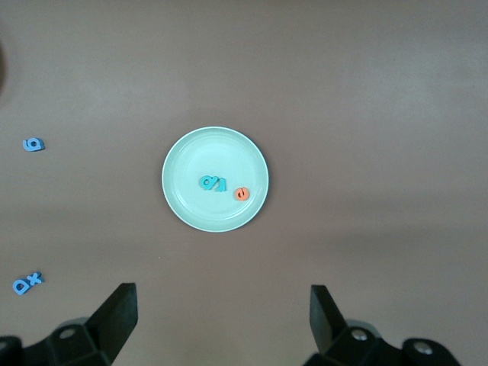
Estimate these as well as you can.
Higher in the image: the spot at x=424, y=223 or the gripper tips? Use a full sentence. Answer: In the image, the spot at x=424, y=223 appears higher than the gripper tips.
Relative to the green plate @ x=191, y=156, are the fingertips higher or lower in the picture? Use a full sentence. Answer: The fingertips are lower in the picture.
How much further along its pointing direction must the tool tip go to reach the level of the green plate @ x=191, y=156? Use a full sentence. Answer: Looking down the gripper's axis, the fingertips are behind the green plate @ x=191, y=156 by 0.41 m.
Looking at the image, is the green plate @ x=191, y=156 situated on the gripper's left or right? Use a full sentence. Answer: Compared with the jaws, the green plate @ x=191, y=156 is off to the left.
